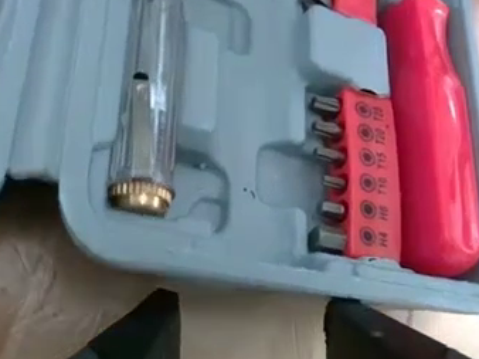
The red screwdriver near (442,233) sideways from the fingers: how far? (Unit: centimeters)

The arm's lateral step to align the jaws with the red screwdriver near (442,233) is 4.5 cm right.

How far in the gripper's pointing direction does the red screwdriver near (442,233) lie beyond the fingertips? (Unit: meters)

Only counting the approach direction, the red screwdriver near (442,233) is forward of the fingertip plane by 0.008 m.

